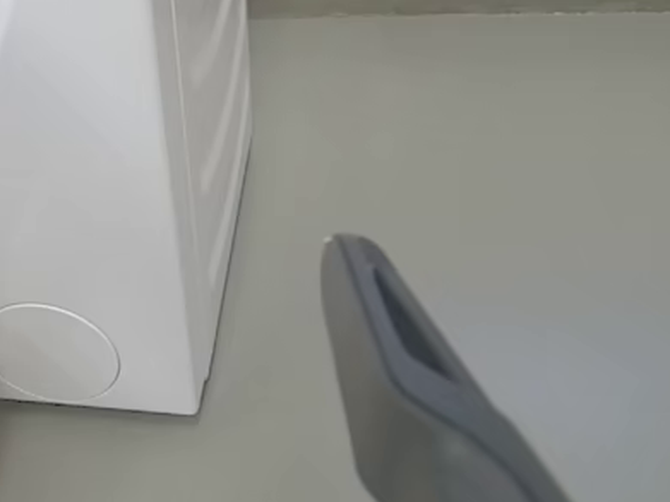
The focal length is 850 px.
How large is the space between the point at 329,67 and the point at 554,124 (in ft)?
0.876

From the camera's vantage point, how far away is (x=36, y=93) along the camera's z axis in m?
0.442

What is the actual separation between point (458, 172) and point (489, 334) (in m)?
0.224

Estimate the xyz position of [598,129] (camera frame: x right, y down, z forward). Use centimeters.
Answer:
(26.8, -13.1, 96.4)

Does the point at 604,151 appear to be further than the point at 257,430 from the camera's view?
Yes

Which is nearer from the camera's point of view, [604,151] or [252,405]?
[252,405]

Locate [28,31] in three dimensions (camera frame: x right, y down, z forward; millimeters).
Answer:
(-158, -113, 416)

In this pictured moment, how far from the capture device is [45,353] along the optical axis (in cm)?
58.3

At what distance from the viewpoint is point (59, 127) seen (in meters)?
0.457

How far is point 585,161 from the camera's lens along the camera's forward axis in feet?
3.003

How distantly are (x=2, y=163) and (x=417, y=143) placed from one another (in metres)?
0.544

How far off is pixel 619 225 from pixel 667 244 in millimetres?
40

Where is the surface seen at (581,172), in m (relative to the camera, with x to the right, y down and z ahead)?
(0.233, -0.080, 0.901)

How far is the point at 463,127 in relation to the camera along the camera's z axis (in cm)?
96.0

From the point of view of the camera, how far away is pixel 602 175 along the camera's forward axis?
89.6 cm

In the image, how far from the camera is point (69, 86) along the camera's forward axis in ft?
1.435

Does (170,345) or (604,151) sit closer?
(170,345)

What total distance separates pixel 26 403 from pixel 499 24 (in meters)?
0.799

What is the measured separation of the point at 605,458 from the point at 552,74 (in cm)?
54.0

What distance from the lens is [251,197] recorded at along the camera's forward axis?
852mm

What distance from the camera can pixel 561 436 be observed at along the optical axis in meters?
0.653
